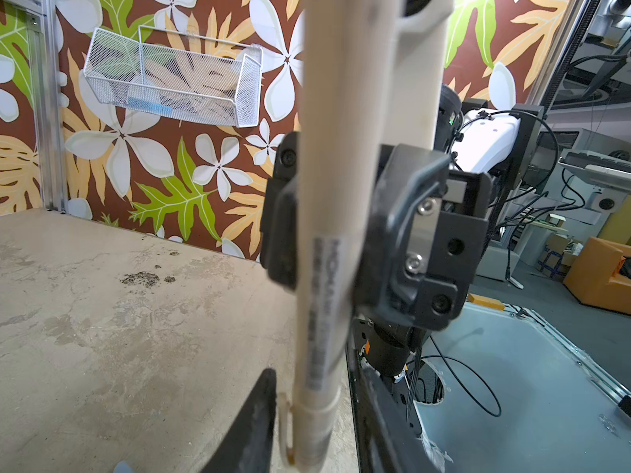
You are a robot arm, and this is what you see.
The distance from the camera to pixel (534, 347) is 23.3 in.
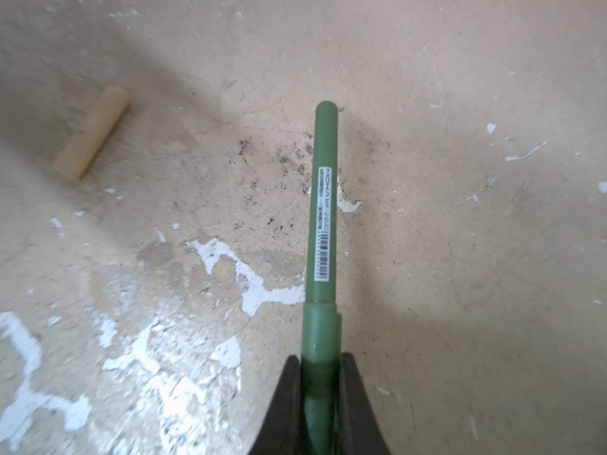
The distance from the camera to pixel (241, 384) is 5.0 in.
